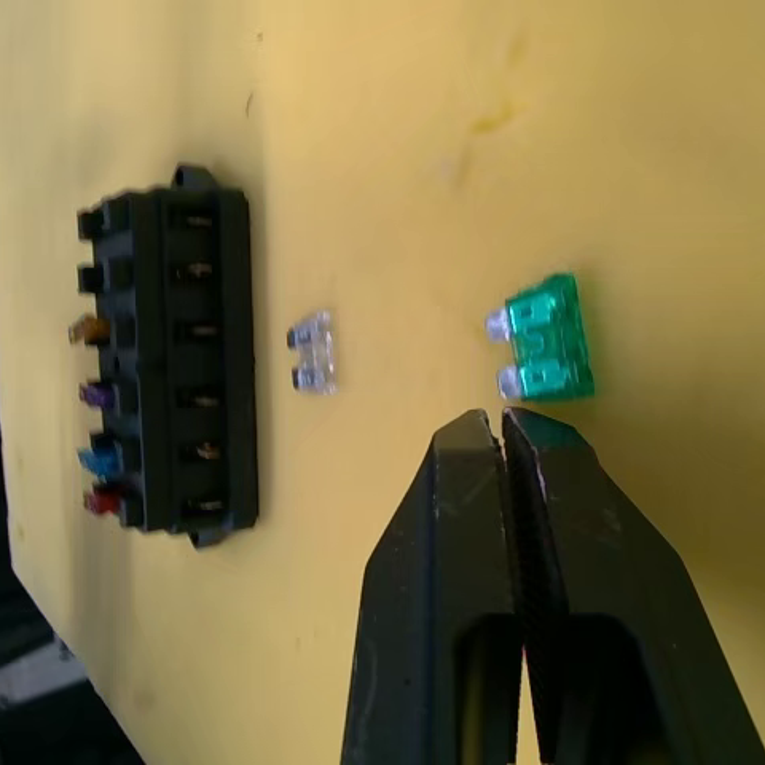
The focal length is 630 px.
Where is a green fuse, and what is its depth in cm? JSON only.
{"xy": [545, 338], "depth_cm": 9.6}
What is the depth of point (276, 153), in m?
0.155
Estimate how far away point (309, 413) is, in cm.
15.4
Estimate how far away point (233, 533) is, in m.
0.191
